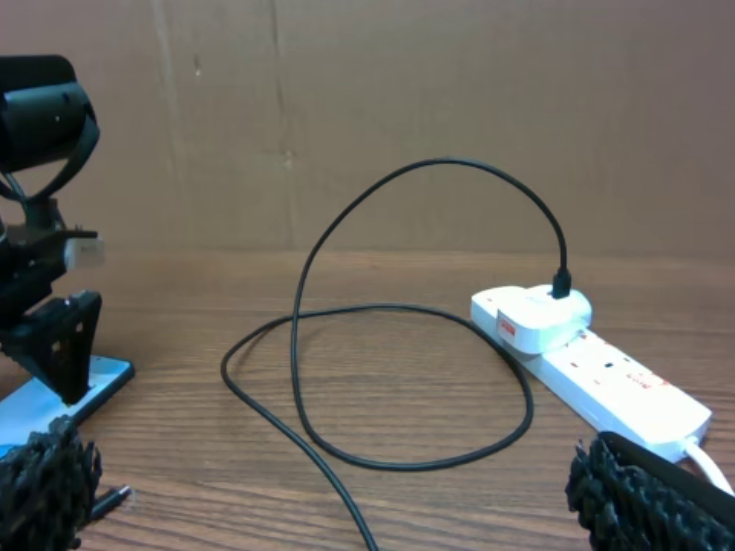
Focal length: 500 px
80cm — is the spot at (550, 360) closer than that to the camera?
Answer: Yes.
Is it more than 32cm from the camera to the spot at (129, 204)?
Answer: Yes.
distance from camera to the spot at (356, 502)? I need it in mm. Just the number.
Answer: 299
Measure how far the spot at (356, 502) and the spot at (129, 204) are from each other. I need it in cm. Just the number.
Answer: 52.9
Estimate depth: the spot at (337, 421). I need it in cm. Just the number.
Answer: 36.1
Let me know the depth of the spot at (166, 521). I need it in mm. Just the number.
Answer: 288
